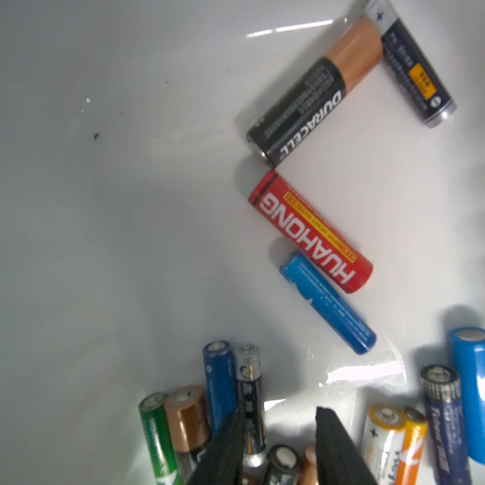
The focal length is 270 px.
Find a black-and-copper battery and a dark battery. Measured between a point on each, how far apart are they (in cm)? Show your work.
Black-and-copper battery: at (184, 405), depth ≈ 9.9 cm
Dark battery: at (440, 379), depth ≈ 10.2 cm
Gap across the image ≈ 9.5 cm
Depth gap = 10.2 - 9.9 = 0.3 cm
Distance = √(gap across the image² + depth gap²) = √(9.5² + 0.3²) = 9.5 cm
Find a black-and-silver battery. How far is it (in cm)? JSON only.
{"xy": [408, 63], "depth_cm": 8.5}
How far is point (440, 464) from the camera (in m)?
0.10
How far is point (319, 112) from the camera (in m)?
0.08
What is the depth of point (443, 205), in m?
0.10
